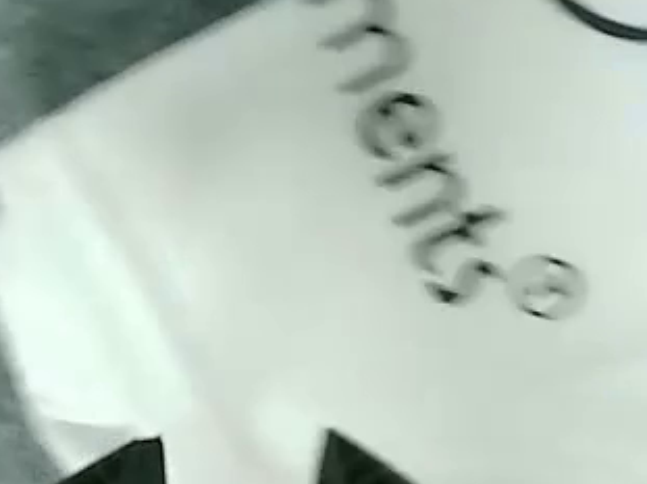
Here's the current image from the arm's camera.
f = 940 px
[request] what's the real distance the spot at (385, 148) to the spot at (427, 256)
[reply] Around 2.3 cm.
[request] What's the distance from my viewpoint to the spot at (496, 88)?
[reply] That's 19.0 cm.
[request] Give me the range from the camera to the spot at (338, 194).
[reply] Maybe 18.8 cm.
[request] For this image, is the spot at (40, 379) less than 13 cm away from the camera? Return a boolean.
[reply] False
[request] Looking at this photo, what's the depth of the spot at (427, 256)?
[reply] The camera is 19.2 cm from the spot at (427, 256).
